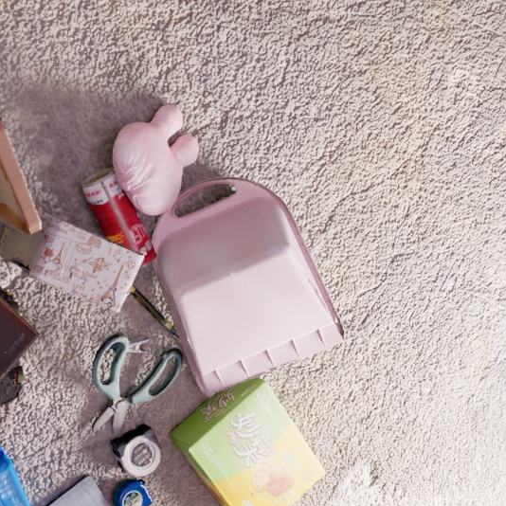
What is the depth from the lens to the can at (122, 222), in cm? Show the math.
Edge pixels: (97, 172), (145, 263)
Actual size across the line of sight ≈ 13.7 cm
Size in the image = √((145 − 97)² + (263 − 172)²) = 103 px
Focal length ≈ 870 px
Depth = focal length × actual size / size in the image = 870 × 13.7 / 103 = 115.7 cm
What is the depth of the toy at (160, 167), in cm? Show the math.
Edge pixels: (126, 124), (173, 206)
Actual size across the line of sight ≈ 12.4 cm
Size in the image = √((173 − 126)² + (206 − 124)²) = 95 px
Depth = focal length × actual size / size in the image = 870 × 12.4 / 95 = 113.6 cm
